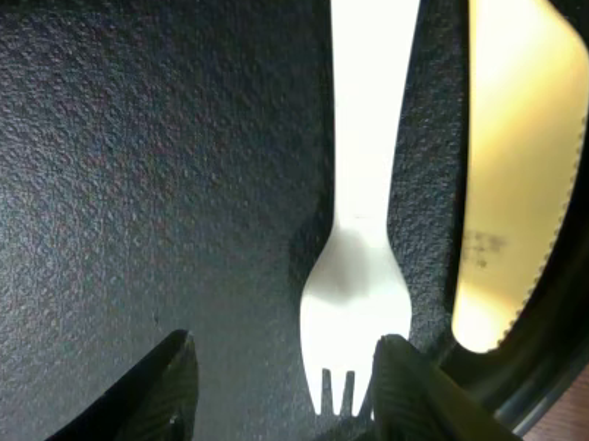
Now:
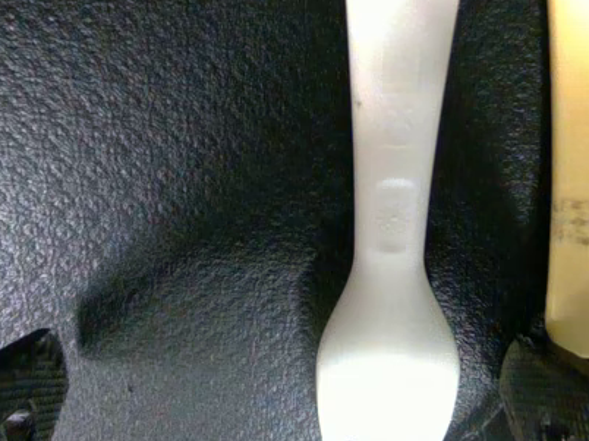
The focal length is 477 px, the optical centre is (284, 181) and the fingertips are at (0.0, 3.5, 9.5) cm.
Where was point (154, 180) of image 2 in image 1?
[182, 151]
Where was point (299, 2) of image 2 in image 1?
[295, 19]
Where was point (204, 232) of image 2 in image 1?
[219, 191]
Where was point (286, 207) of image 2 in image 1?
[282, 175]
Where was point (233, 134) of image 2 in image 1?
[243, 117]
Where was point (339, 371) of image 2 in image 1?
[319, 314]
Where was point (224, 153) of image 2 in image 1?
[236, 131]
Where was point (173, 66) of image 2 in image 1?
[200, 64]
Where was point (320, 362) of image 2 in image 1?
[303, 305]
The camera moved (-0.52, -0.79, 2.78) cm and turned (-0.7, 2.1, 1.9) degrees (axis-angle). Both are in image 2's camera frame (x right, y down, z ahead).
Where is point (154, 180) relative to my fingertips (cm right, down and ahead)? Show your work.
Match in image 1: (182, 151)
Lens distortion: small
Without the rotation = (182, 151) rotated by (0.7, -2.1, -1.9) degrees = (162, 149)
Shift in y = 149 - 180 = -31 px
Pixels from centre = 149 - 181 = -32 px
Depth = (focal length · move down - pixels from centre · move ahead) / shift = (477 · (-0.79) - (-32) · 2.78) / (-31) = (-376.83 - (-88.96)) / (-31) = -287.87 / (-31) = 9.3 cm
Right of the camera = (x - centre x) · depth / focal length = (154 - 284) · 9.3 / 477 = -2.5 cm
Down from the camera = (y - centre y) · depth / focal length = (180 - 181) · 9.3 / 477 = 0.0 cm
From the fingertips = (right, down, depth) - fingertips = (-2.5, 0.0, 9.3) - (0.0, 3.5, 9.5) = (-2.5, -3.5, -0.2) cm
Is that point where the fingertips would close? no
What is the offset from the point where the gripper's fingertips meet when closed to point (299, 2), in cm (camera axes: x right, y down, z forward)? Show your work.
Match in image 1: (295, 19)
Lens distortion: small
Without the rotation = (295, 19) rotated by (0.7, -2.1, -1.9) degrees = (272, 12)
Shift in x = 272 - 299 = -27 px
Pixels from centre = 272 - 284 = -12 px
Depth = (focal length · move right - pixels from centre · move ahead) / shift = (477 · (-0.52) - (-12) · 2.78) / (-27) = (-248.04 - (-33.36)) / (-27) = -214.68 / (-27) = 8.0 cm
Right of the camera = (x - centre x) · depth / focal length = (299 - 284) · 8.0 / 477 = 0.3 cm
Down from the camera = (y - centre y) · depth / focal length = (2 - 181) · 8.0 / 477 = -3.0 cm
From the fingertips = (right, down, depth) - fingertips = (0.3, -3.0, 8.0) - (0.0, 3.5, 9.5) = (0.3, -6.5, -1.5) cm
Is that point where the fingertips would close? no
